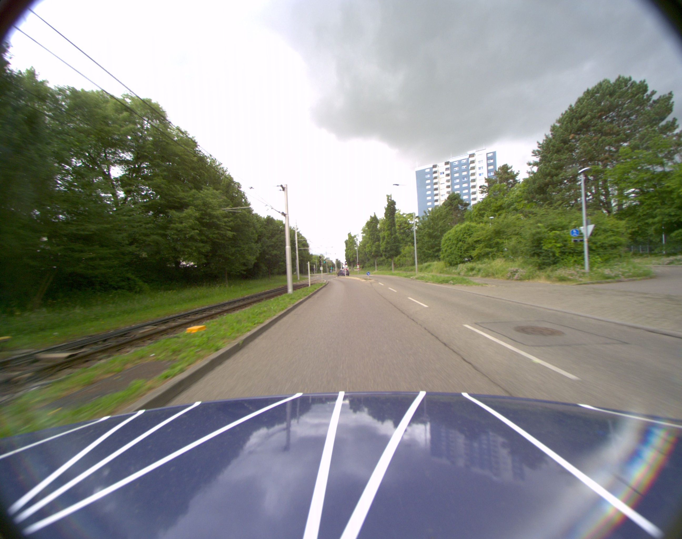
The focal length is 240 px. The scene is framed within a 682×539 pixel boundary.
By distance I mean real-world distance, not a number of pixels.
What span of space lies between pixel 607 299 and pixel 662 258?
20.7 m

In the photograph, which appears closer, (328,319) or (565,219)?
(328,319)

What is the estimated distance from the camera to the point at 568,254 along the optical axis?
14.5 meters

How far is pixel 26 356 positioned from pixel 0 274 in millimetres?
10950

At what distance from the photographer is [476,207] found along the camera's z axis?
45693 millimetres

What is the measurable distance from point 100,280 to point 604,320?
996 inches

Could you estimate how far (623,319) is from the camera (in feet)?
20.5

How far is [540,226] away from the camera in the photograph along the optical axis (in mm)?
14862

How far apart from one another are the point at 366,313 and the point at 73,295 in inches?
754

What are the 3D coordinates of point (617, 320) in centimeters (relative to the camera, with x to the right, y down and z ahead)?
(704, 124, 613)

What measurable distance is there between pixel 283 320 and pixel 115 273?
56.7ft

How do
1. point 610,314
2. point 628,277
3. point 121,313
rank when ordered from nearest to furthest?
point 610,314
point 121,313
point 628,277

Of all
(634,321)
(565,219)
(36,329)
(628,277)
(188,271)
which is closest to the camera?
(634,321)

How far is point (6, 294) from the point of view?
40.0 ft

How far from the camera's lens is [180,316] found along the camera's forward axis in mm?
11240

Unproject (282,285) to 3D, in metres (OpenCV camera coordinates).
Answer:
(-7.44, 1.62, 29.83)

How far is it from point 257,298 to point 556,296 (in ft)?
55.9

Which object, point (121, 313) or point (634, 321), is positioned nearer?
point (634, 321)

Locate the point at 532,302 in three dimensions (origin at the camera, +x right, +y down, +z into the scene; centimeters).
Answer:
(729, 115, 920)

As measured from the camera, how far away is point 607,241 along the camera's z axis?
1363cm

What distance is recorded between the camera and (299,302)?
12.0m

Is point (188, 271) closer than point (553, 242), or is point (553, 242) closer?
point (553, 242)

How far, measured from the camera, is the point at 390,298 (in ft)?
41.1
